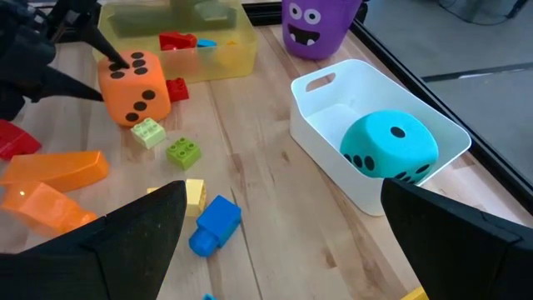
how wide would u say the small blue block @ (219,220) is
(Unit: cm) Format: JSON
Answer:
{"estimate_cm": 3.9}
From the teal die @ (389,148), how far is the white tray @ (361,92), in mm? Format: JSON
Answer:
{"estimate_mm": 163}
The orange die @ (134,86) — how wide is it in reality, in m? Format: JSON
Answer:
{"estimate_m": 0.077}
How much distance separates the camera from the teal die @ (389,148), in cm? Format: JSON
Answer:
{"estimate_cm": 28.6}
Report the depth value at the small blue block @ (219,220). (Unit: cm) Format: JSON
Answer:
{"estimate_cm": 27.9}
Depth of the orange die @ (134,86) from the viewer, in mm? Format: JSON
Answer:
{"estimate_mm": 340}
